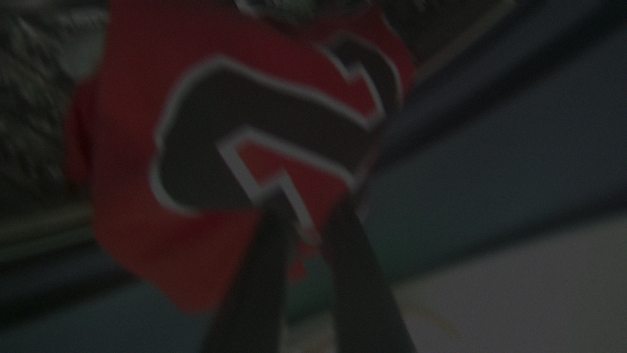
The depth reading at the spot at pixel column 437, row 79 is 16.3 cm.
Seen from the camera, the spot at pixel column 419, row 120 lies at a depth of 16.9 cm.
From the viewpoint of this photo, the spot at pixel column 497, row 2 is 14.0 cm away.
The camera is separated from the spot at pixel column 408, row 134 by 17.3 cm.
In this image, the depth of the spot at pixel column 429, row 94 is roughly 16.6 cm.
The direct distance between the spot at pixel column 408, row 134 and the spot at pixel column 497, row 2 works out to 7.6 cm.
